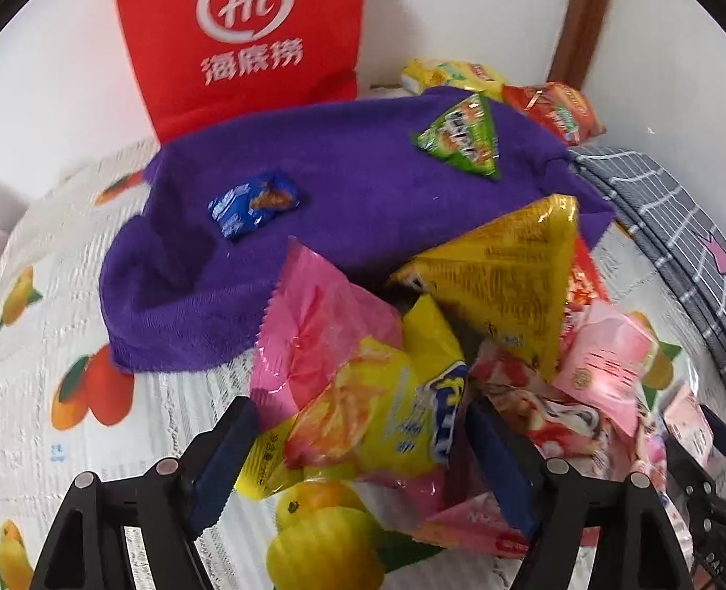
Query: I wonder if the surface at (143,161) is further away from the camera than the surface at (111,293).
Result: Yes
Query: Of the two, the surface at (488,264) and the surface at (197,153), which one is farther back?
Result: The surface at (197,153)
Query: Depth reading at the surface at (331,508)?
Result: 11.5 cm
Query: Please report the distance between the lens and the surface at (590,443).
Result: 8.9 cm
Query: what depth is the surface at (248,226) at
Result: 19.7 cm
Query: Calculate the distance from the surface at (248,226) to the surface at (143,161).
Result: 23.8 cm
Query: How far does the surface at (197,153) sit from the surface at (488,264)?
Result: 25.8 cm
